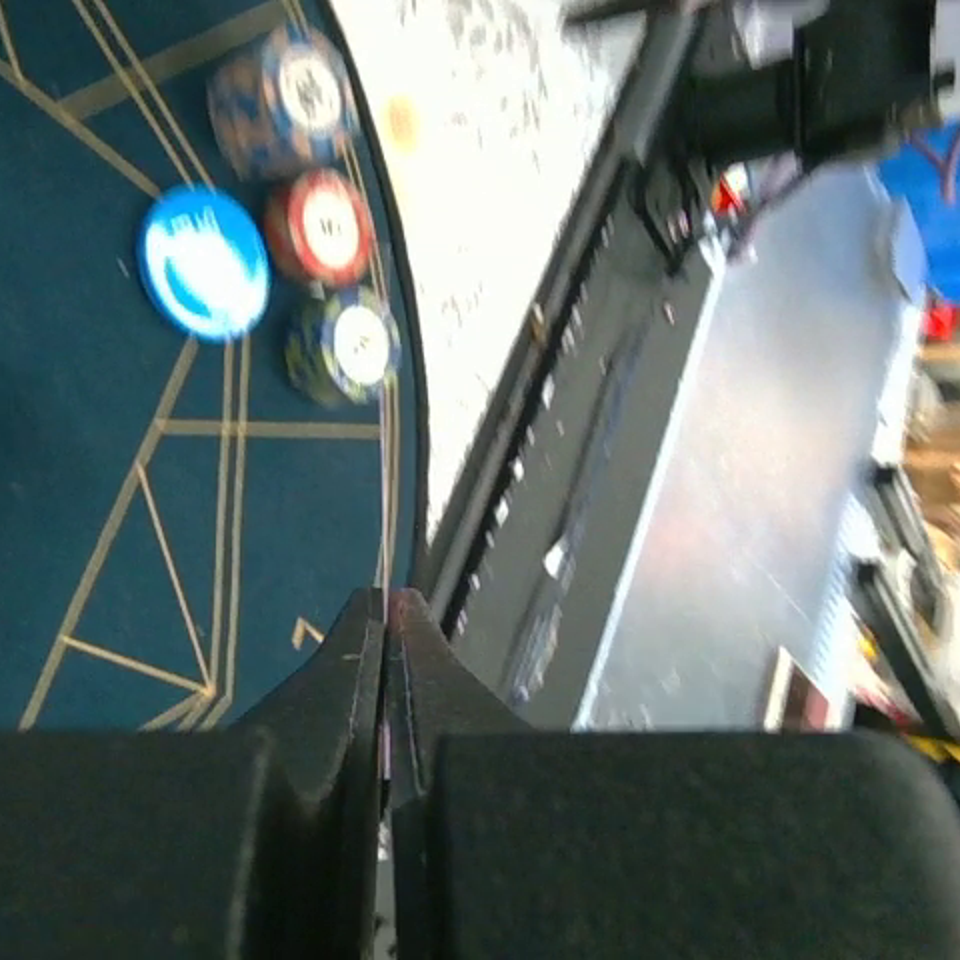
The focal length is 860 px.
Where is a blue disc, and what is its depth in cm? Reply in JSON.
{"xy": [203, 245], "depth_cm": 29.3}
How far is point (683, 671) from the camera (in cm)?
56.7
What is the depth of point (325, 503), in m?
0.342
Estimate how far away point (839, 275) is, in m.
0.782
